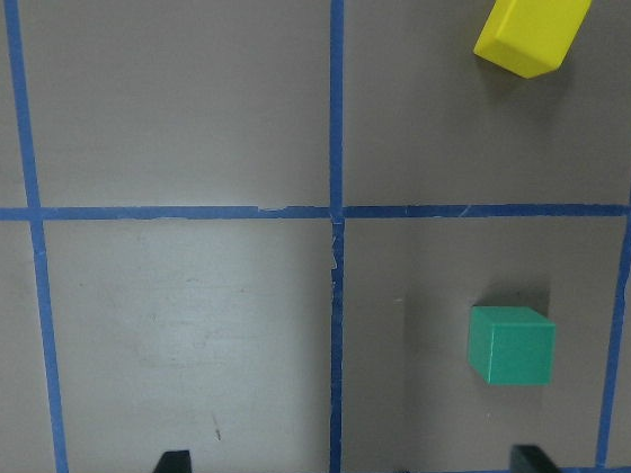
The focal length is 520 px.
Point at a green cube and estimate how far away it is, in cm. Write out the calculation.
Location: (510, 342)
Endpoints: (468, 346), (554, 346)
Apparent span = 554 - 468 = 86 px
Real span: about 6.7 cm
Depth = focal length * real span / apparent span = 520 * 6.7 / 86 = 40.5 cm
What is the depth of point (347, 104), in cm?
40.3
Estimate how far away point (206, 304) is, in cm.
43.4
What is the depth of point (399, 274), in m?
0.432
